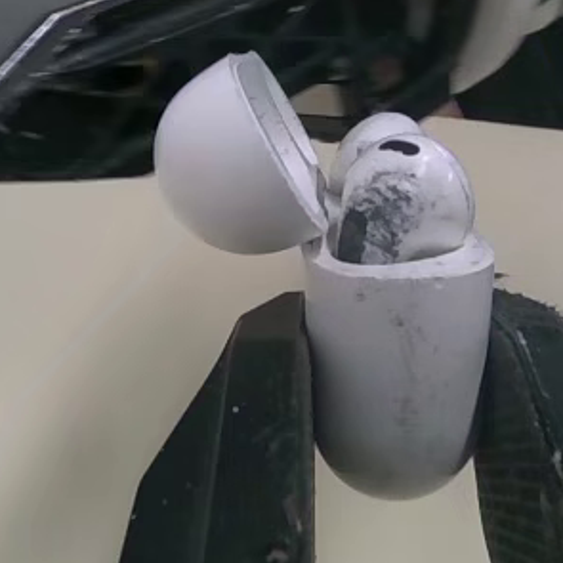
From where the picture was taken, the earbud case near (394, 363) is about seventy-five millimetres away.
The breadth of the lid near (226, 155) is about seventeen millimetres.
